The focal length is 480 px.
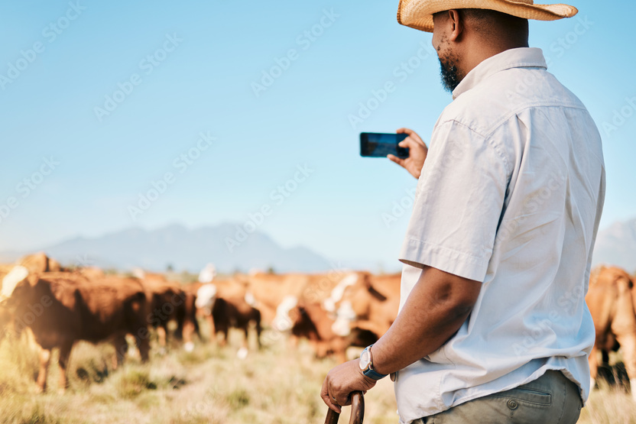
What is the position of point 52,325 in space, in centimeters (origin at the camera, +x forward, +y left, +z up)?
(711, 378, -161)

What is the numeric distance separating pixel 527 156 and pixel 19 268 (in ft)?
23.5

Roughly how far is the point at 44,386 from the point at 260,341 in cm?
670

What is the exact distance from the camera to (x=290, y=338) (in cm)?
1211

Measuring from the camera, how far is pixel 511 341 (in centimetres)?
136

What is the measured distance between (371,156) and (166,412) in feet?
15.3

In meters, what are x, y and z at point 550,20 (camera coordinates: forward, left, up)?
(1.70, -0.84, 0.69)

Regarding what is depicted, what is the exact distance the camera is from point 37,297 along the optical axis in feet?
22.7

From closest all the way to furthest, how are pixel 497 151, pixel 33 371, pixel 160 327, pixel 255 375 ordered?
pixel 497 151, pixel 33 371, pixel 255 375, pixel 160 327

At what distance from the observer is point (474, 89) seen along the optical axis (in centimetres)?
147

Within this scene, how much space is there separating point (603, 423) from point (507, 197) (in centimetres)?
508

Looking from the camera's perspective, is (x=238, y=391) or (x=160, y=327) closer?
(x=238, y=391)

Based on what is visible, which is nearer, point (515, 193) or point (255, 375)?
point (515, 193)

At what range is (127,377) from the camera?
7397mm

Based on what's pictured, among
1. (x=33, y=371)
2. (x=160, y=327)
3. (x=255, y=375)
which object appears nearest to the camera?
(x=33, y=371)

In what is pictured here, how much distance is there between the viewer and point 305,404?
22.5ft

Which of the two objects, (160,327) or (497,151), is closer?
(497,151)

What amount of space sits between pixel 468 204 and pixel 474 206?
0.05 ft

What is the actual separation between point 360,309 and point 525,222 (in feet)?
29.9

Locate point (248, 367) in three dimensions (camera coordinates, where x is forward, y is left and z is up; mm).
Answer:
(10013, 1416, -3168)

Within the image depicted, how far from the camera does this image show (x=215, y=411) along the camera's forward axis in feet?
19.8

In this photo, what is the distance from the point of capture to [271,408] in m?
6.81

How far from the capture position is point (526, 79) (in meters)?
1.46
